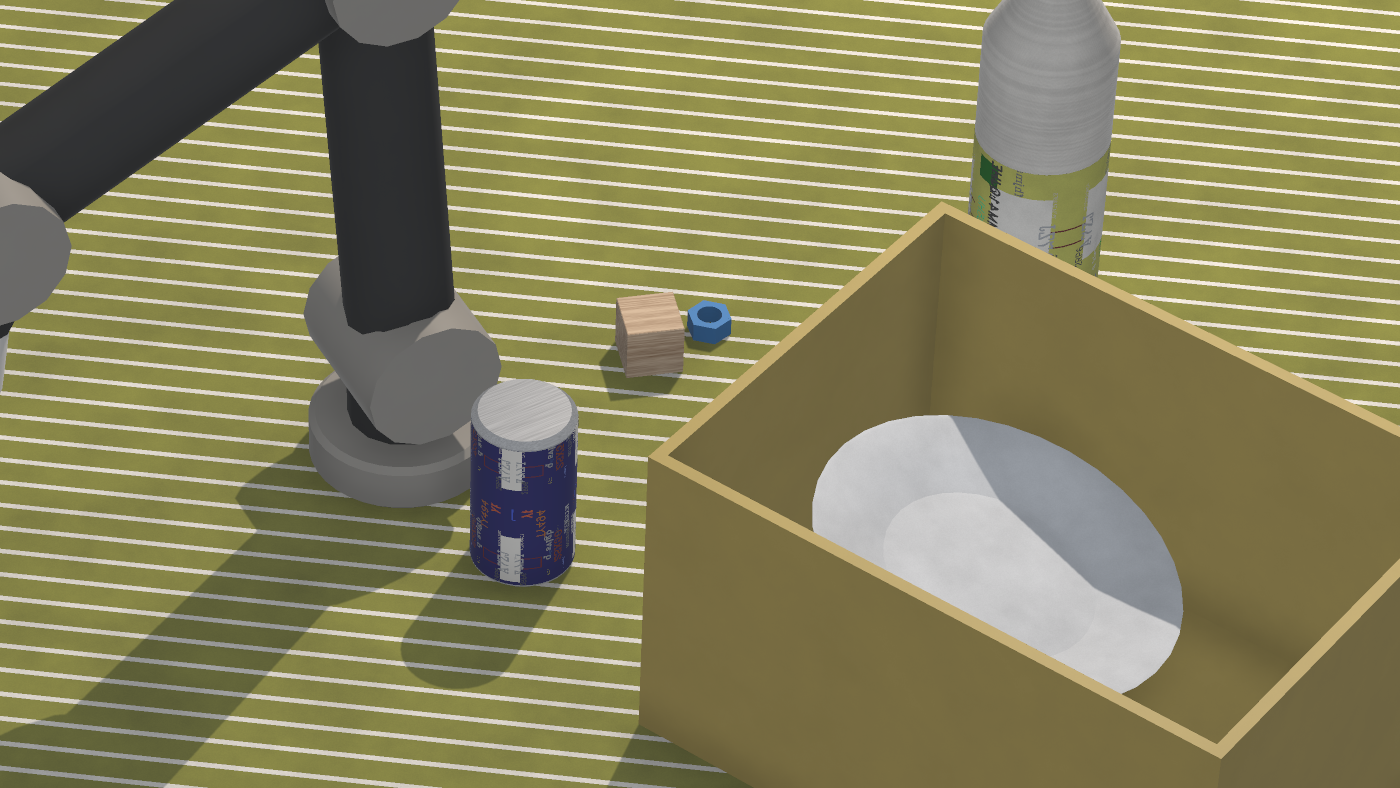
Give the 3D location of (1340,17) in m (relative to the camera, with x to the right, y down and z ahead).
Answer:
(0.449, -0.264, 4.202)

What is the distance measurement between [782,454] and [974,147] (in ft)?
1.033

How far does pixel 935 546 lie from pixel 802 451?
10.7 centimetres

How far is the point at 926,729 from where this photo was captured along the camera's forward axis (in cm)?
348.4

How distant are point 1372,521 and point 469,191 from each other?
738 millimetres

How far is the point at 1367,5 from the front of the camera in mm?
4213

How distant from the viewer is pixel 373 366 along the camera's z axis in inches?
146.37

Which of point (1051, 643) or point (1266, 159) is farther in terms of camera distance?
point (1266, 159)

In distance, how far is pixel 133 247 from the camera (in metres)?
3.974

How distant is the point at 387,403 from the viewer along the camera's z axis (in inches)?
146.81

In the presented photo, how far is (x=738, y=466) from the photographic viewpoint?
3596mm

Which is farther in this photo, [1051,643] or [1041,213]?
[1041,213]

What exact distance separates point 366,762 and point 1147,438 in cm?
51.8

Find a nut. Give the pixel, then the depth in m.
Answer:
(709, 315), 3.933 m

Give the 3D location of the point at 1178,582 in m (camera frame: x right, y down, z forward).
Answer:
(0.290, 0.114, 3.639)

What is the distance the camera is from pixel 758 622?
3.528 meters

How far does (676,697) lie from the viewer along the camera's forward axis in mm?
3617

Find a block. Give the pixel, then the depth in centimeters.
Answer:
(649, 334), 387.1 centimeters
